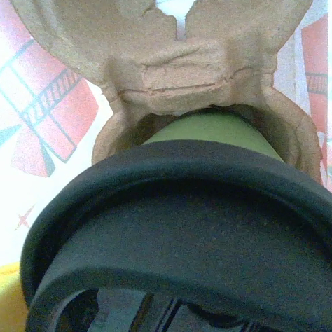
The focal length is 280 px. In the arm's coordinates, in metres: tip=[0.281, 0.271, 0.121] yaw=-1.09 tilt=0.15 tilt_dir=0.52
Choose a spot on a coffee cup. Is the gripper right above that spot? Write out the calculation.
Coffee cup: at (202, 206)
Where the gripper would land: (196, 167)
Offset right in the image ~ 0.002 m
Offset up in the image ~ 0.034 m, after correcting for the viewing angle (in raw pixels, the point is below the landing spot)
Image right, in the arm's axes = (cos(yaw), sin(yaw)) = (cos(-1.09), sin(-1.09)) = (0.462, -0.887)
Image up, in the arm's axes = (-sin(yaw), cos(yaw)) = (0.887, 0.462)
Move = offset right * image right + offset up * image up = 0.002 * (0.462, -0.887) + 0.034 * (0.887, 0.462) = (0.031, 0.014) m
Target = tip + move = (0.281, 0.271) + (0.031, 0.014) = (0.312, 0.285) m
Length of the move = sqrt(0.031**2 + 0.014**2) = 0.034 m
Lined up (within 0.02 m)? 0.034 >= 0.02, so no
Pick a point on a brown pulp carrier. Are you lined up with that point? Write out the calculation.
Brown pulp carrier: at (181, 66)
Where the gripper would land: (196, 167)
Offset right in the image ~ -0.006 m
Offset up in the image ~ 0.066 m
Image right, in the arm's axes = (cos(yaw), sin(yaw)) = (cos(-1.09), sin(-1.09)) = (0.462, -0.887)
Image up, in the arm's axes = (-sin(yaw), cos(yaw)) = (0.887, 0.462)
Move = offset right * image right + offset up * image up = -0.006 * (0.462, -0.887) + 0.066 * (0.887, 0.462) = (0.056, 0.036) m
Target = tip + move = (0.281, 0.271) + (0.056, 0.036) = (0.337, 0.307) m
Length of the move = sqrt(0.056**2 + 0.036**2) = 0.067 m
Lined up (within 0.02 m)? 0.067 >= 0.02, so no
